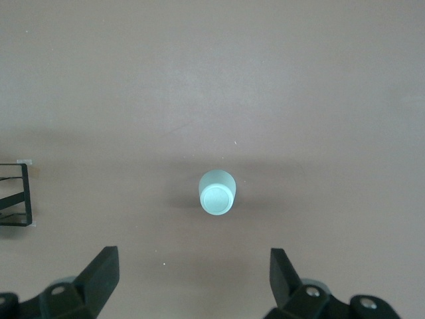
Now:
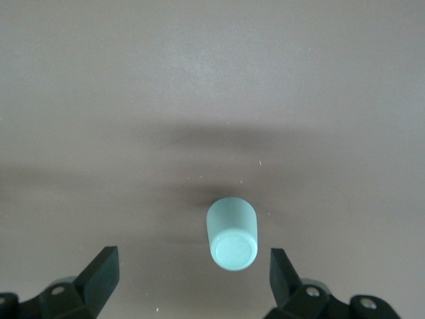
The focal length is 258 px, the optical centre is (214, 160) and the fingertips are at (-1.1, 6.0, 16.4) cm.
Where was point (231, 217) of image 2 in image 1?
[215, 179]
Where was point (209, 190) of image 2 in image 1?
[200, 164]
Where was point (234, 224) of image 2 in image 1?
[216, 182]
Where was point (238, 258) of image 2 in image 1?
[219, 204]
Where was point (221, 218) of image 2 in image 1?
[208, 180]
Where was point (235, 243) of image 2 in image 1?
[217, 193]
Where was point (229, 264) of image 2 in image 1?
[213, 208]
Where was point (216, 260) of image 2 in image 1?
[204, 207]
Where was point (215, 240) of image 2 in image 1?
[203, 192]
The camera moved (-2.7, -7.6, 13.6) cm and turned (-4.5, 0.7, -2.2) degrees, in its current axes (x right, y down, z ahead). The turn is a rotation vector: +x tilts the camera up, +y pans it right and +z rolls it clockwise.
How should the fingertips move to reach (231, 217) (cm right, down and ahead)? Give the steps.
Same point in image 1: (215, 179)
Lens distortion: small
With the camera's turn undone = (215, 179) rotated by (4.5, -0.7, 2.2) degrees = (212, 159)
Parallax in y = 159 − 217 = -58 px
Pixels from centre = 159 − 160 = -1 px
Depth = (focal length × move down − pixels from centre × move ahead) / parallax = (258 × (-7.6) − (-1) × 13.6) / (-58) = (-1960.8 − (-13.6)) / (-58) = -1947.2 / (-58) = 33.6 cm
Right of the camera = (x − centre x) × depth / focal length = (231 − 214) × 33.6 / 258 = 2.2 cm
Down from the camera = (y − centre y) × depth / focal length = (217 − 160) × 33.6 / 258 = 7.4 cm
From the fingertips = (right, down, depth) − fingertips = (2.2, 7.4, 33.6) − (-1.1, 6.0, 16.4) = (3.3, 1.4, 17.2) cm
Between the fingers? no
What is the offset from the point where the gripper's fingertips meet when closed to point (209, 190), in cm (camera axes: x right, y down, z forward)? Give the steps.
Same point in image 1: (200, 164)
Lens distortion: small
With the camera's turn undone = (200, 164) rotated by (4.5, -0.7, 2.2) degrees = (197, 143)
Parallax in y = 143 − 190 = -47 px
Pixels from centre = 143 − 160 = -17 px
Depth = (focal length × move down − pixels from centre × move ahead) / parallax = (258 × (-7.6) − (-17) × 13.6) / (-47) = (-1960.8 − (-231.2)) / (-47) = -1729.6 / (-47) = 36.8 cm
Right of the camera = (x − centre x) × depth / focal length = (209 − 214) × 36.8 / 258 = -0.7 cm
Down from the camera = (y − centre y) × depth / focal length = (190 − 160) × 36.8 / 258 = 4.3 cm
From the fingertips = (right, down, depth) − fingertips = (-0.7, 4.3, 36.8) − (-1.1, 6.0, 16.4) = (0.4, -1.7, 20.4) cm
Between the fingers? no
